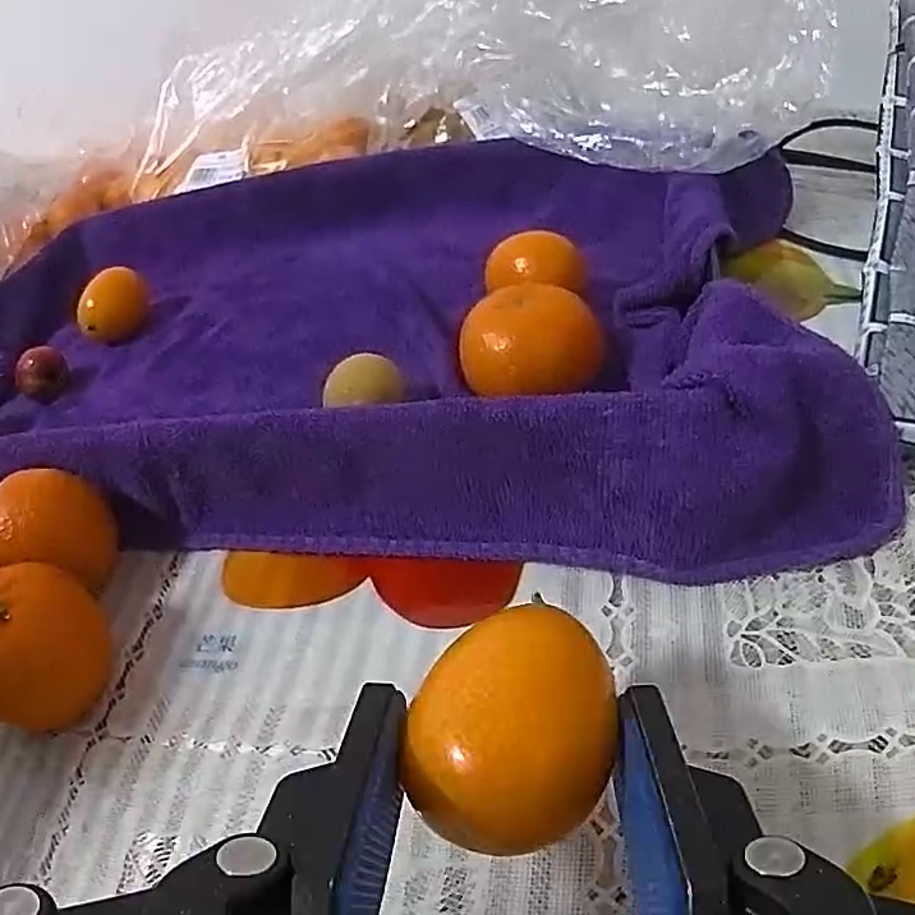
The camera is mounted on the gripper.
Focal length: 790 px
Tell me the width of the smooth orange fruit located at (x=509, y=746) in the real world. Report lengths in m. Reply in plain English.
The smooth orange fruit located at (x=509, y=746) measures 0.031 m across.
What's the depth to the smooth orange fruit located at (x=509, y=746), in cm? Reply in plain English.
The smooth orange fruit located at (x=509, y=746) has a depth from the camera of 10.4 cm.
